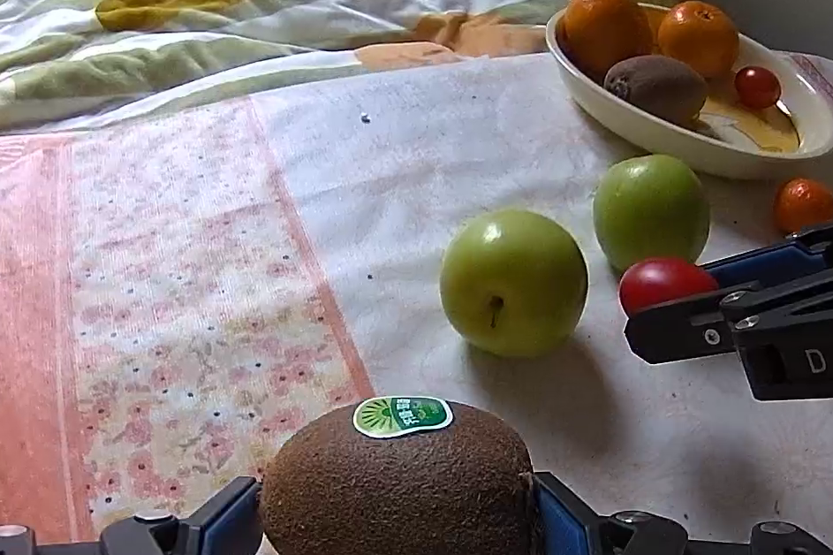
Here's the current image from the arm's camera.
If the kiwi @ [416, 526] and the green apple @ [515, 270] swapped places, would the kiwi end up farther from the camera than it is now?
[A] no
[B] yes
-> B
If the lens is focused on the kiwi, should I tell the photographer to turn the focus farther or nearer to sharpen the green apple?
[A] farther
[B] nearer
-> A
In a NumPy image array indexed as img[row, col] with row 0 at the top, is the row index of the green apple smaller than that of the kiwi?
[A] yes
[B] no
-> A
